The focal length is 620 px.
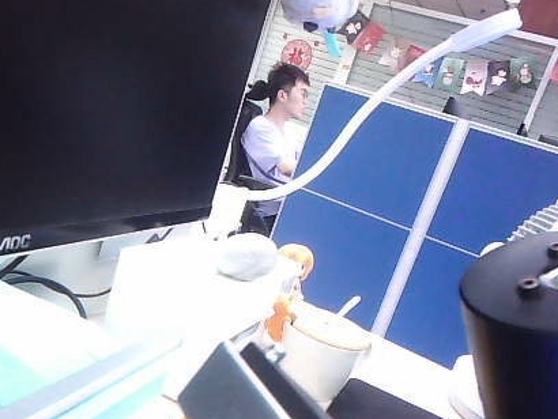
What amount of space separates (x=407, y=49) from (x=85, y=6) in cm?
500.9

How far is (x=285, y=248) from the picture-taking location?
83.9cm

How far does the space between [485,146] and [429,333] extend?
2.374 ft

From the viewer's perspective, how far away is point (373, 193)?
2.471 metres

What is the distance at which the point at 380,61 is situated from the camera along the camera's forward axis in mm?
5145

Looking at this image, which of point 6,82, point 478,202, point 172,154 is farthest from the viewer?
point 478,202

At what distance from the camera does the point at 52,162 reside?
34.2cm

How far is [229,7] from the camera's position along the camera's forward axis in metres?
0.482

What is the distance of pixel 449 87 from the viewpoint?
4610mm

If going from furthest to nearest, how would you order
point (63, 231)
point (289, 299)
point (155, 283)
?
1. point (289, 299)
2. point (155, 283)
3. point (63, 231)

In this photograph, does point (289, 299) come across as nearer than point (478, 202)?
Yes

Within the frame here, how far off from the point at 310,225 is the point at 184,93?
6.992 ft

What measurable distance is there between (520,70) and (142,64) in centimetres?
464.7

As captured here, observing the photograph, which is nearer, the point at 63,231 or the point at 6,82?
the point at 6,82

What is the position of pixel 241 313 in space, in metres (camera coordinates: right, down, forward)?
(-0.038, 0.105, 0.617)

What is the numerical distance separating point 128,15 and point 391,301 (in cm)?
217.2

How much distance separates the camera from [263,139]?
2908 millimetres

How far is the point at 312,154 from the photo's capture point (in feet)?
8.265

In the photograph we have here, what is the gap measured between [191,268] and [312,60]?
4.669m

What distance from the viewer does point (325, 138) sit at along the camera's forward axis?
8.187 ft

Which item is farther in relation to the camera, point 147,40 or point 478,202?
point 478,202

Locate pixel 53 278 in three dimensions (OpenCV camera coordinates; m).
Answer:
(-0.231, 0.070, 0.619)

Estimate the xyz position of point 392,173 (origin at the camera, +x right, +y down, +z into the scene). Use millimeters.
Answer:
(438, -138, 2439)
